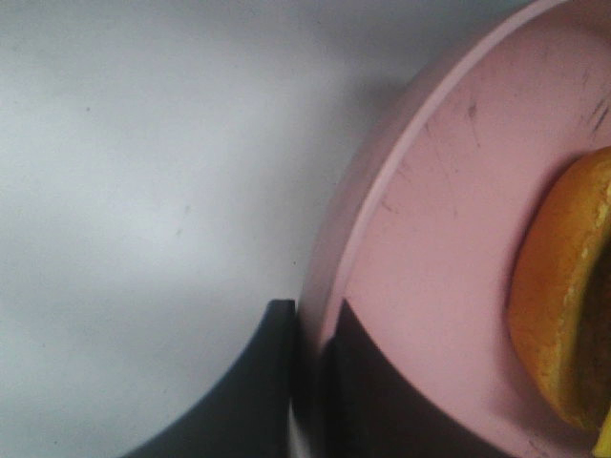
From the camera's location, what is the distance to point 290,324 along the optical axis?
10.1 centimetres

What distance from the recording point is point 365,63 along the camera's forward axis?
22.6 cm

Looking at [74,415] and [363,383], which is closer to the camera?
[363,383]

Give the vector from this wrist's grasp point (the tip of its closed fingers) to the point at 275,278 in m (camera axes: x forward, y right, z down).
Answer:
(0.106, -0.015, 0.001)

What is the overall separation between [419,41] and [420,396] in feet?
0.66

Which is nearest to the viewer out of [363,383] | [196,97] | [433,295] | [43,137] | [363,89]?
[363,383]

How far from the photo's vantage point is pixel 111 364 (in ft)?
0.65

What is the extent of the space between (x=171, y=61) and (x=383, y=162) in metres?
0.12

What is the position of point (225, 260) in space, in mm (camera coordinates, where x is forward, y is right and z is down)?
(213, -36, 22)

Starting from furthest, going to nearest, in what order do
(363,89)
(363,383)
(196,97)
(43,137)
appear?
(363,89) → (196,97) → (43,137) → (363,383)

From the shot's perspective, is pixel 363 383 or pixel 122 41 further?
pixel 122 41

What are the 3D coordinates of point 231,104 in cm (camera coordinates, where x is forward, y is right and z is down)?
(20.1, -3.1, -4.5)

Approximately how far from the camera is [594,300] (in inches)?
5.53

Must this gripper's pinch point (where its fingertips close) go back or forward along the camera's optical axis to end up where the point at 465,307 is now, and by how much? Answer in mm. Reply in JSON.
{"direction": "forward", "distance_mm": 27}

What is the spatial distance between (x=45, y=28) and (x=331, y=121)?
119 millimetres

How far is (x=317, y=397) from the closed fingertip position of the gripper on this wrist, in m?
0.03

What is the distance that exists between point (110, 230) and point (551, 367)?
6.30 inches

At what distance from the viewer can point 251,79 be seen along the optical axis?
0.20m

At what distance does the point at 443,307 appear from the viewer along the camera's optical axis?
14.3 cm

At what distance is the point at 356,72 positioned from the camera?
225mm

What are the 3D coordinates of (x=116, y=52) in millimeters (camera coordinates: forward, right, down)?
(178, -70, -58)

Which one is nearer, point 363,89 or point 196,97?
point 196,97

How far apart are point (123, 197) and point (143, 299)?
44mm

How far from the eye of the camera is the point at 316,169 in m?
0.23

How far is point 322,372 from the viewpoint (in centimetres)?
9.5

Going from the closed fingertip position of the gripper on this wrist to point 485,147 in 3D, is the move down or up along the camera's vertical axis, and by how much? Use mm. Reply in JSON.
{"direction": "up", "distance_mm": 50}
